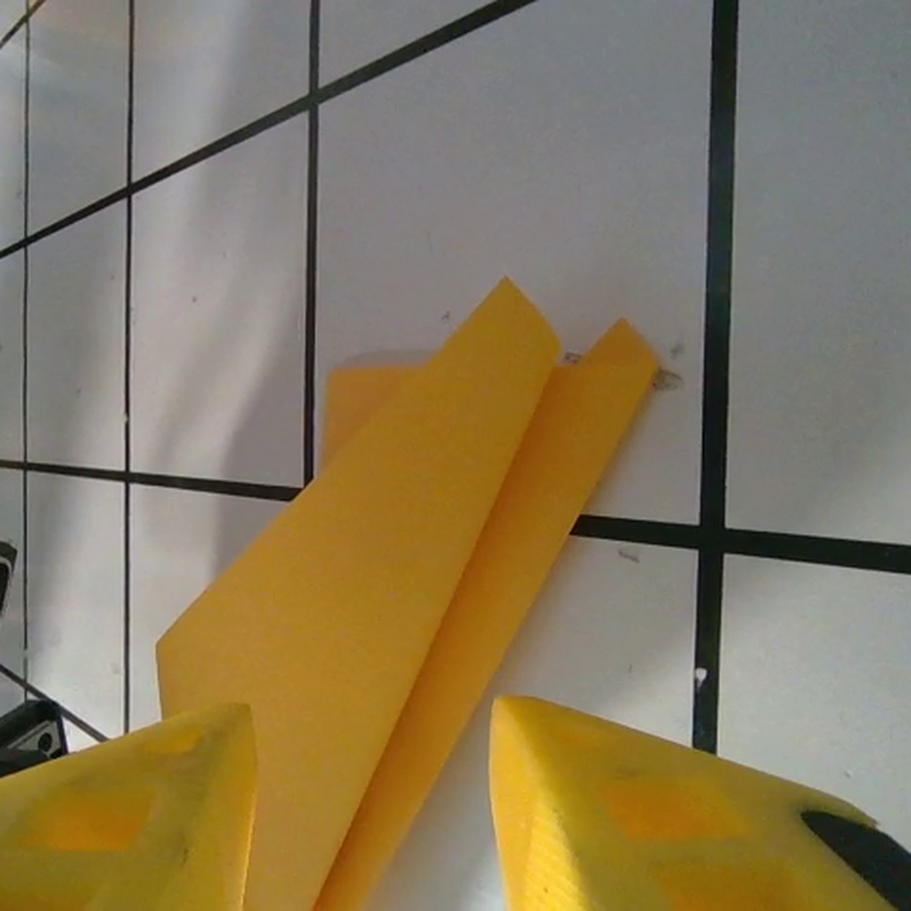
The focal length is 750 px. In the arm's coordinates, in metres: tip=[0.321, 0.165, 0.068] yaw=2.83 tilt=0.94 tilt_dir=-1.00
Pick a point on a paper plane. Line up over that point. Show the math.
Paper plane: pixel (391, 551)
Spot straight below the gripper: (604, 670)
Gap right in the image: about -0.030 m
Gap up in the image: about 0.021 m
Image right, in the arm's axes = (cos(yaw), sin(yaw)) = (cos(2.83), sin(2.83)) = (-0.952, 0.307)
Image up, in the arm's axes = (-sin(yaw), cos(yaw)) = (-0.307, -0.952)
Move = gap right * image right + gap up * image up = -0.030 * (-0.952, 0.307) + 0.021 * (-0.307, -0.952) = (0.022, -0.029) m
Target = tip + move = (0.321, 0.165) + (0.022, -0.029) = (0.343, 0.136) m
Distance to move = sqrt(0.022^2 + (-0.029)^2) = 0.036 m
Lined up before the move (within 0.02 m)? 0.036 >= 0.02, so no
